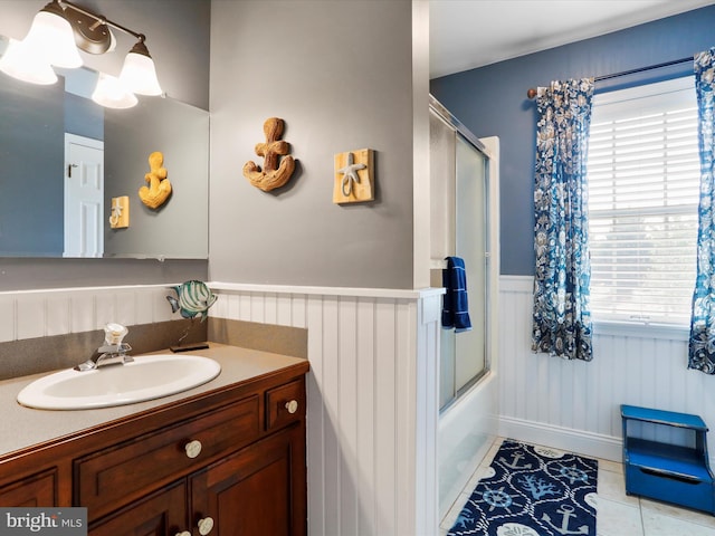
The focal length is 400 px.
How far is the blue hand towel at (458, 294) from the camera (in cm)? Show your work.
Opposite edges: (449, 256), (457, 331)
True size ≈ 35.9 cm
Size in pixels = √((457 − 449)² + (331 − 256)²) = 75 px
Depth = focal length × true size ÷ size in pixels = 400 × 35.9 ÷ 75 = 191.5 cm
